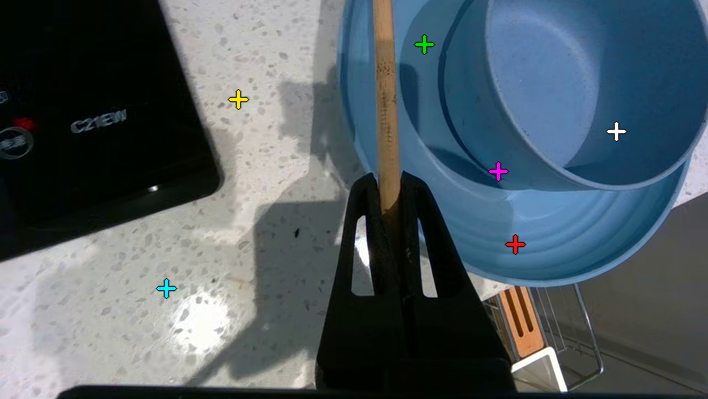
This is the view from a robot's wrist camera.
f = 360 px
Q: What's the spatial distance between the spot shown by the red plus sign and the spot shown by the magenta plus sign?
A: 1.6 inches
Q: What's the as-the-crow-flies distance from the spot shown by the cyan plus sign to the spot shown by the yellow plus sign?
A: 3.9 inches
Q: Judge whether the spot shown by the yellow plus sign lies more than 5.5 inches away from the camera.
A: Yes
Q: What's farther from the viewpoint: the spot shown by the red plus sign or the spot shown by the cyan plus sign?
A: The spot shown by the red plus sign
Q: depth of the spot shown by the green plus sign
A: 7.6 inches
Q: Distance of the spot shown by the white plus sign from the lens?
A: 7.8 inches
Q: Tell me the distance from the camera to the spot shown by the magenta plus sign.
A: 7.3 inches
